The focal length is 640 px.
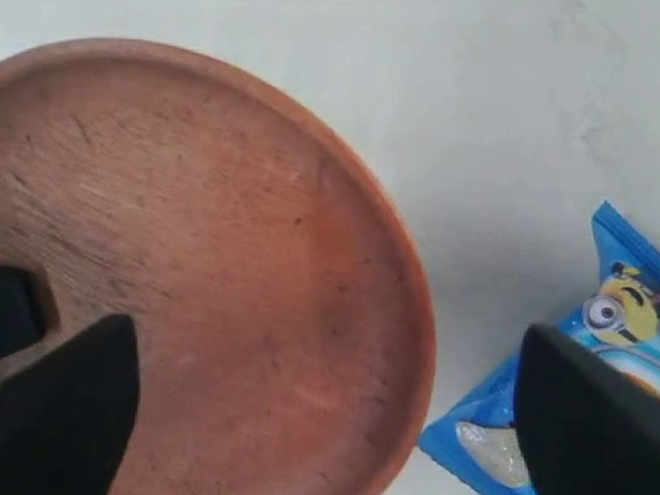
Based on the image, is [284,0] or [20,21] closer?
[284,0]

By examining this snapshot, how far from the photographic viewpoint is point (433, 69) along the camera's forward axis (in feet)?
1.023

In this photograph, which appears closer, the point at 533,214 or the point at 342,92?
the point at 533,214

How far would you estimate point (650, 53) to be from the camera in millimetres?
265

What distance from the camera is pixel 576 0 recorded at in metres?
0.281

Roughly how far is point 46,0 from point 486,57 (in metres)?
0.347

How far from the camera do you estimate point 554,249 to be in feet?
0.914

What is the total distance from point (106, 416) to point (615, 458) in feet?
0.226

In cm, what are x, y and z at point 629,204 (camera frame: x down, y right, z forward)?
(-1.8, 12.2, 26.5)

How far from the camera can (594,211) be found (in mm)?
272

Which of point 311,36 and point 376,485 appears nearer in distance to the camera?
point 376,485

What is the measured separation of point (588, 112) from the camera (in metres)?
0.276

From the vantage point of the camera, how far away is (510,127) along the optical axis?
0.957 feet

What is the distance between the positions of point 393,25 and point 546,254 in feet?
0.458

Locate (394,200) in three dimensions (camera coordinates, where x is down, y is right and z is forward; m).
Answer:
(-0.024, 0.032, 0.317)

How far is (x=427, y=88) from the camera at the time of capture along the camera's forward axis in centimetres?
31.3

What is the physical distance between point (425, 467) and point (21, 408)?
24.8 centimetres
